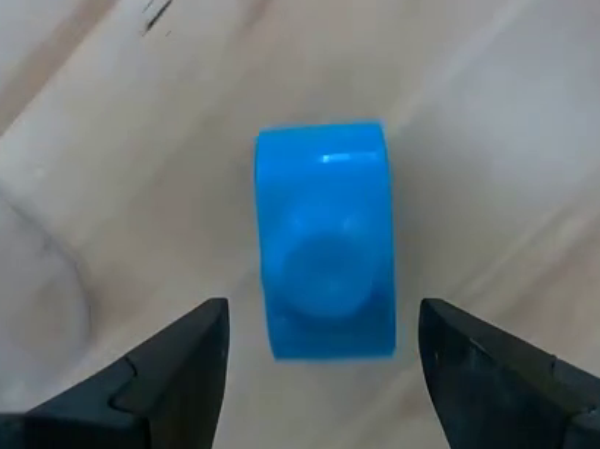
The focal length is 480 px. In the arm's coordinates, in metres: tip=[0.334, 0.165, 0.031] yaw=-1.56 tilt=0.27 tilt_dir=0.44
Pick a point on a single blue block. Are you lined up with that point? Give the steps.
Single blue block: at (322, 242)
Going straight down, the gripper lands at: (329, 322)
Gap right in the image ≈ -0.001 m
Gap up in the image ≈ 0.020 m
Image right, in the arm's axes = (cos(yaw), sin(yaw)) = (cos(-1.56), sin(-1.56)) = (0.011, -1.000)
Image up, in the arm's axes = (-sin(yaw), cos(yaw)) = (1.000, 0.011)
Move = gap right × image right + gap up × image up = -0.001 × (0.011, -1.000) + 0.020 × (1.000, 0.011) = (0.020, 0.001) m
New position = tip + move = (0.334, 0.165) + (0.020, 0.001) = (0.354, 0.166) m
Distance to move = √(0.020² + 0.001²) = 0.02002 m
Lined up (within 0.02 m)? 0.02002 ≥ 0.02, so no
